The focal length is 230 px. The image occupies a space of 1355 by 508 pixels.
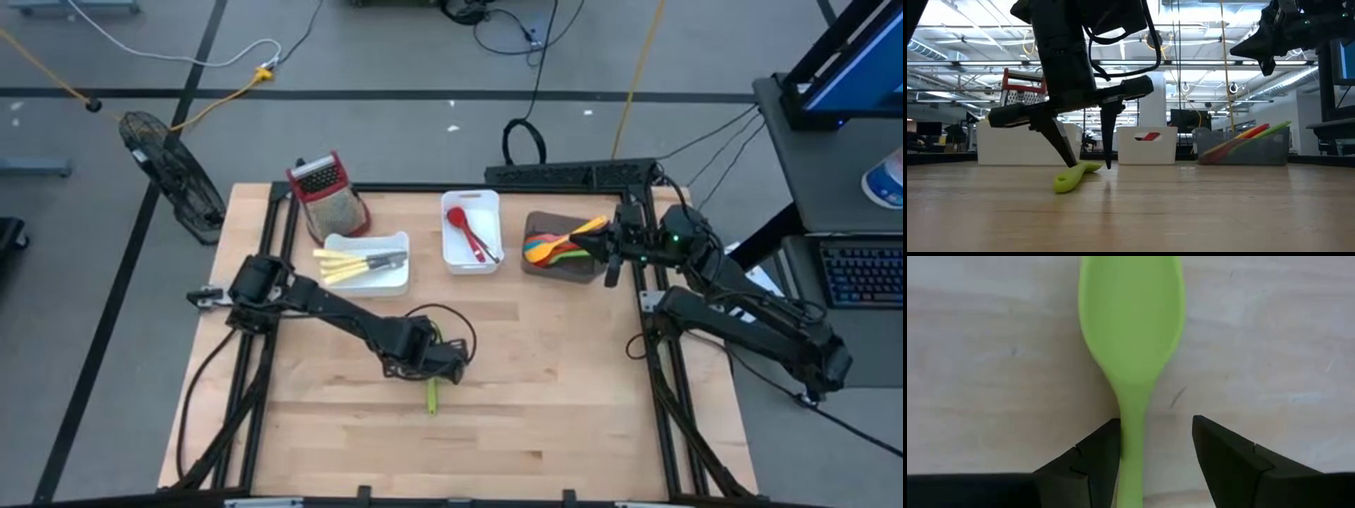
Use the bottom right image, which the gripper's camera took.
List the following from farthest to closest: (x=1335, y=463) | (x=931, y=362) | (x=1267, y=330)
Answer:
1. (x=1335, y=463)
2. (x=1267, y=330)
3. (x=931, y=362)

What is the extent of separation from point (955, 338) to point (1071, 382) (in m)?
0.04

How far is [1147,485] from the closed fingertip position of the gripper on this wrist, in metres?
0.03

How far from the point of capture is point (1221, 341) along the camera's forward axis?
9.1 cm

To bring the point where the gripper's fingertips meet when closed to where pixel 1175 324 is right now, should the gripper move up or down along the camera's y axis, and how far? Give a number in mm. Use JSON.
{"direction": "up", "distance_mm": 42}

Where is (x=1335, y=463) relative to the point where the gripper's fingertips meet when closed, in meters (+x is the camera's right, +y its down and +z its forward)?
(0.094, 0.022, 0.006)

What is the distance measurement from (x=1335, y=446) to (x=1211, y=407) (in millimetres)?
75

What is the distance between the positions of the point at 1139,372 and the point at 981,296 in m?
0.06

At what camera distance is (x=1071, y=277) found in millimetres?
78

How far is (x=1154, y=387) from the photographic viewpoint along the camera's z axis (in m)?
0.09

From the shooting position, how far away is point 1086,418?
0.08m

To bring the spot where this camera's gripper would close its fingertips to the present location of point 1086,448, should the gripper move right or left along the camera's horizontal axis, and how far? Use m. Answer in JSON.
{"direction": "left", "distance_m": 0.025}

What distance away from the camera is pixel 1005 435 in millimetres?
78

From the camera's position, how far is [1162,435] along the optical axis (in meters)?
0.10

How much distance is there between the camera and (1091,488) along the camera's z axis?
63 millimetres

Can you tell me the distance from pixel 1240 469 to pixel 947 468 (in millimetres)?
95

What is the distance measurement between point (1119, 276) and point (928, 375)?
7.1 centimetres

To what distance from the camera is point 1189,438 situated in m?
0.10

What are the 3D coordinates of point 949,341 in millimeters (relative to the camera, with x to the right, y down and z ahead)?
(-59, -14, 73)

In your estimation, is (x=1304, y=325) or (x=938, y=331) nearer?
(x=938, y=331)

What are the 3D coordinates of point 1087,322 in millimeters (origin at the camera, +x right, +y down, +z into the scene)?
(-16, -22, 81)

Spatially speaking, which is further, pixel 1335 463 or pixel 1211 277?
pixel 1335 463

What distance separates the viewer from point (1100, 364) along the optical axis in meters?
0.08

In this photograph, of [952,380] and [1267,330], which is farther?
[1267,330]

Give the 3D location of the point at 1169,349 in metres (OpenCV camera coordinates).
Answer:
(0.014, -0.014, 0.088)

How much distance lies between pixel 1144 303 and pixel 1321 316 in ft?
0.26

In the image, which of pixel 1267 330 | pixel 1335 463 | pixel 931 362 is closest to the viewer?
pixel 931 362
